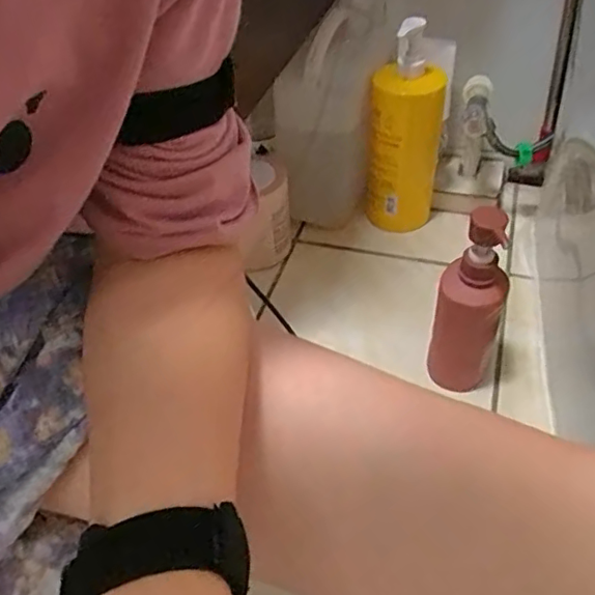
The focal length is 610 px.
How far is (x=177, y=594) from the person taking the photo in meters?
0.184

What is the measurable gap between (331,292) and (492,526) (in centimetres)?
64.6

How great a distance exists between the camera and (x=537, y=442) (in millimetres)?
261

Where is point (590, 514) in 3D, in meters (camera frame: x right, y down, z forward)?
(0.109, 0.081, 0.229)

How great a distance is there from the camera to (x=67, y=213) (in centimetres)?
23.6

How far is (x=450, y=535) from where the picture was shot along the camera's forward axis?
24.3 centimetres

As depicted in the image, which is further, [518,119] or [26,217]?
[518,119]

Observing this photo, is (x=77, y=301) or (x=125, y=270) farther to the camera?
(x=77, y=301)

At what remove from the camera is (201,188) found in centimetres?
26.0

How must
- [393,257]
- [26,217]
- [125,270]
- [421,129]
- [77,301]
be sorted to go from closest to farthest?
1. [26,217]
2. [125,270]
3. [77,301]
4. [421,129]
5. [393,257]

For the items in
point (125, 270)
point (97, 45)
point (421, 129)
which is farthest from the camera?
point (421, 129)

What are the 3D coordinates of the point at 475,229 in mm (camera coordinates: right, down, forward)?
(167, -64, 571)

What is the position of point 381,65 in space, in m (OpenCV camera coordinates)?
(0.113, -0.311, 0.807)

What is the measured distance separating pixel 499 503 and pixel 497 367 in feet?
1.667

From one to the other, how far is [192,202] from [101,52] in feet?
0.254

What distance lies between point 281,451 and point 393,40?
0.697 m

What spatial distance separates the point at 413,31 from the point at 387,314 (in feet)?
1.175

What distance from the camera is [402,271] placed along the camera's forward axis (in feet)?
2.826

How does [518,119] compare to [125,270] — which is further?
[518,119]

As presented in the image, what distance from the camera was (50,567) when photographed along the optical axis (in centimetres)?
35.2

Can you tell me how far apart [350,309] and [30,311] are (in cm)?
59.1

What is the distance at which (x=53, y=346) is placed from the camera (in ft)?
0.997

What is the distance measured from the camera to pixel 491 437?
0.261m
